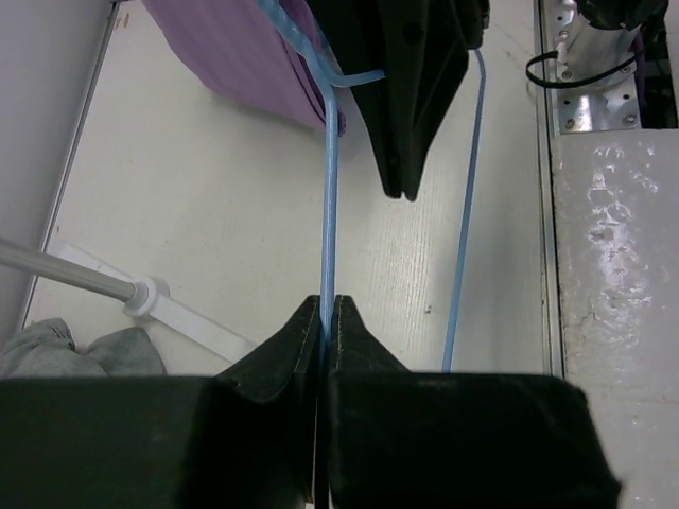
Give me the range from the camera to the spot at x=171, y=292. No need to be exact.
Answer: Approximately 55 centimetres.
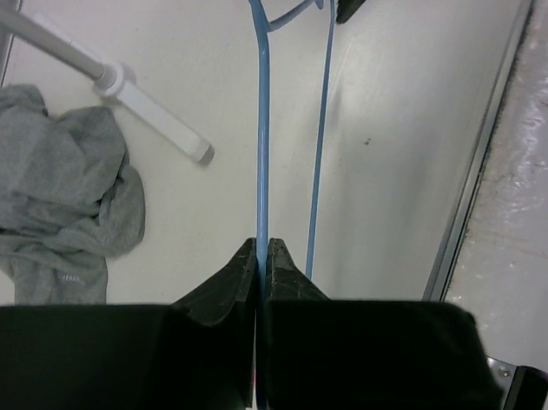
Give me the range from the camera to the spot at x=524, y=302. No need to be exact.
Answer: Approximately 37 centimetres.
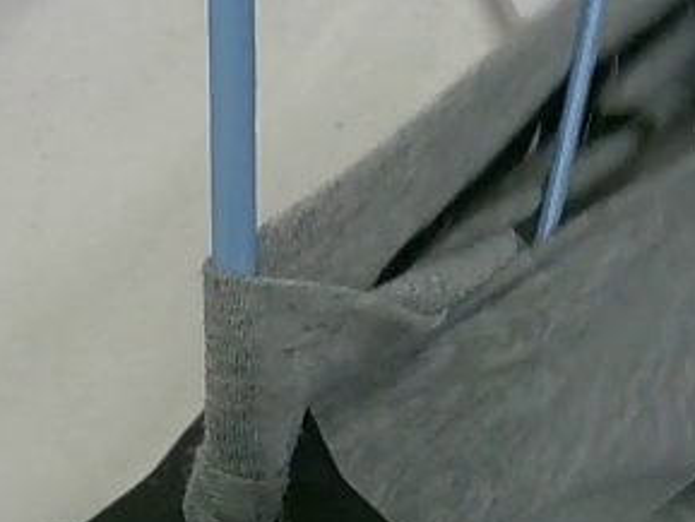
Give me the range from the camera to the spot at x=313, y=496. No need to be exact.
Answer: Approximately 10 centimetres.
